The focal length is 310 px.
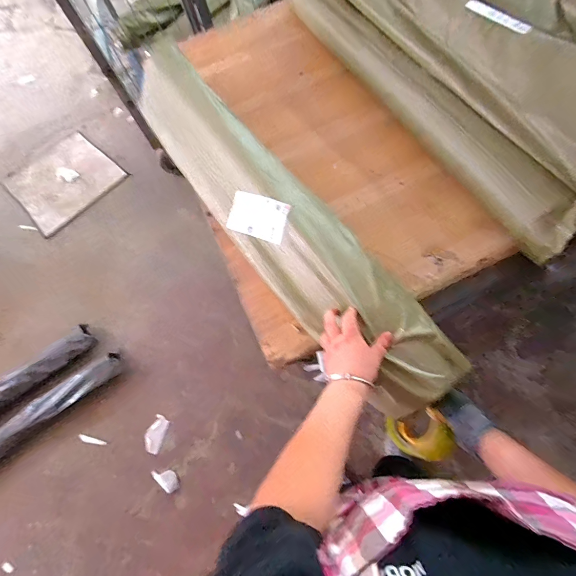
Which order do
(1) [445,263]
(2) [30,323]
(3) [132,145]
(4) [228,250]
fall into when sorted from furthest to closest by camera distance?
(3) [132,145]
(2) [30,323]
(4) [228,250]
(1) [445,263]

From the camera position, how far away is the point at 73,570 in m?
1.094

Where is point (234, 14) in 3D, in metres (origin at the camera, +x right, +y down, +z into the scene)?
(-0.232, -1.186, 1.343)

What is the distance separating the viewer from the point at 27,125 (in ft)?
6.906

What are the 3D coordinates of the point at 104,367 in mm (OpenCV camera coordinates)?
(-797, 346, 1349)

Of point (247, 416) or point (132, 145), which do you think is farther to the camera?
point (132, 145)

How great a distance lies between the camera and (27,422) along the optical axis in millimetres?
1296

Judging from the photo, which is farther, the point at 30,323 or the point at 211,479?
the point at 30,323

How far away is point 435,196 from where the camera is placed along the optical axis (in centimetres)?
64.4

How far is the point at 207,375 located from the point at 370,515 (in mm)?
1154

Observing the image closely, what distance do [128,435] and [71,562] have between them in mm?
428

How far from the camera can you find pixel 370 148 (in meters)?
0.678

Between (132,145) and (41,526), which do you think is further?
(132,145)

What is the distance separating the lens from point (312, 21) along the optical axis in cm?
84.3

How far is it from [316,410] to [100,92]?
2.548 m

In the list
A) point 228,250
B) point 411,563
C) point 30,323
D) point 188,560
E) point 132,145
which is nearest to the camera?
point 411,563

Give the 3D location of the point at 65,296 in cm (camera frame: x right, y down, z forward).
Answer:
(-116.9, 4.5, 163.3)

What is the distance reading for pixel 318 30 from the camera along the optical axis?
0.837 m

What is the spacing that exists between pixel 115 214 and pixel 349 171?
1.476 meters

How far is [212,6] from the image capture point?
116.3 cm

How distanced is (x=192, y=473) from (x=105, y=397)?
1.646 ft

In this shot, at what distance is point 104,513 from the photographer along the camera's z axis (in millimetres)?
1156

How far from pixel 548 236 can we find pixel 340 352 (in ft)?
1.312
